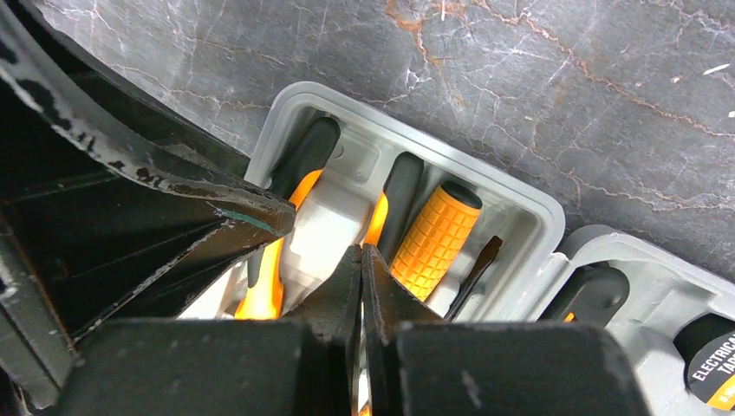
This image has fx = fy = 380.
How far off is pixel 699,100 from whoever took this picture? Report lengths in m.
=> 0.142
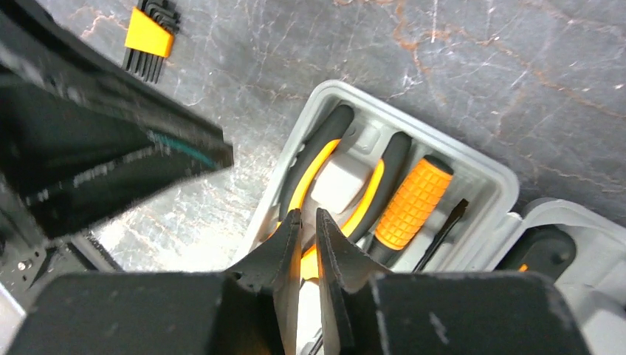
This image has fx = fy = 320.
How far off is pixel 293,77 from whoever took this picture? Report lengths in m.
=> 0.207
